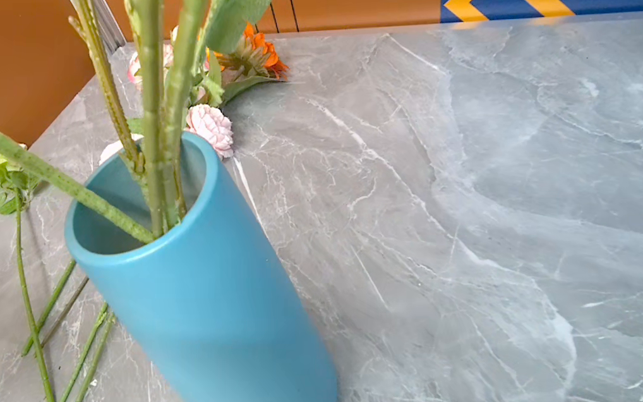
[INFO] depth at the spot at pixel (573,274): 34.9 cm
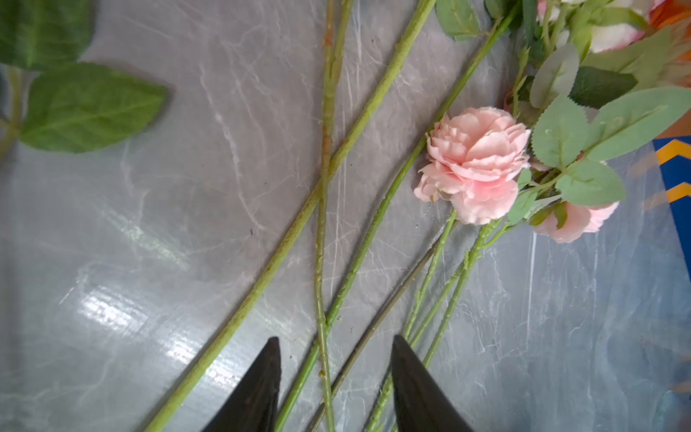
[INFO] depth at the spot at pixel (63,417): 11.4 cm
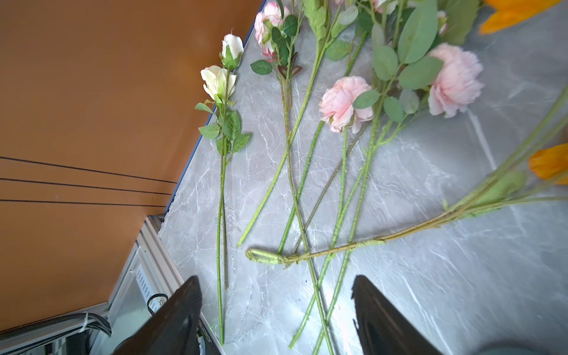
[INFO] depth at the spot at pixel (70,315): 50.1 cm
